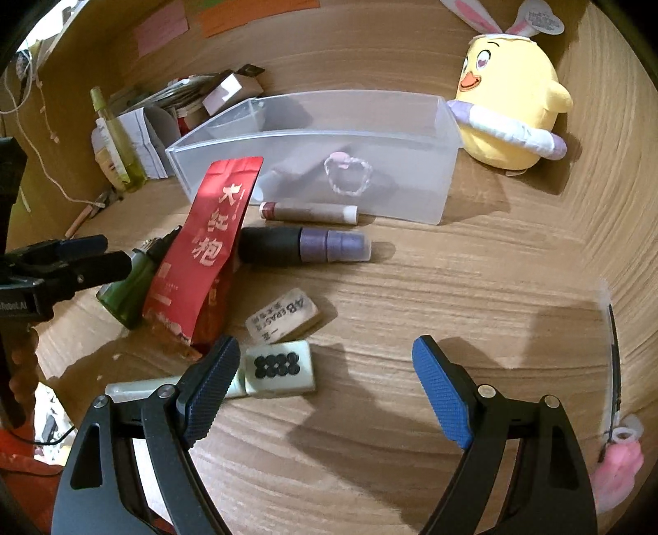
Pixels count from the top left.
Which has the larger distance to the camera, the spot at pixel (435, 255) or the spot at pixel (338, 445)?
The spot at pixel (435, 255), it's more distant.
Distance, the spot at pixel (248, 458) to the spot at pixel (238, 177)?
6.6 in
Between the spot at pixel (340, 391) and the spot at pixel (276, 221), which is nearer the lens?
The spot at pixel (340, 391), I think.
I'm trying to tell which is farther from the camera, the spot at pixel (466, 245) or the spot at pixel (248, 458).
The more distant is the spot at pixel (466, 245).
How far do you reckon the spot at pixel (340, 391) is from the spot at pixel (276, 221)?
I get 5.9 in.
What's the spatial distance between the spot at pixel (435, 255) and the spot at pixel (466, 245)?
1.2 in
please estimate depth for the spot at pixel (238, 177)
About 6.0 in from the camera.
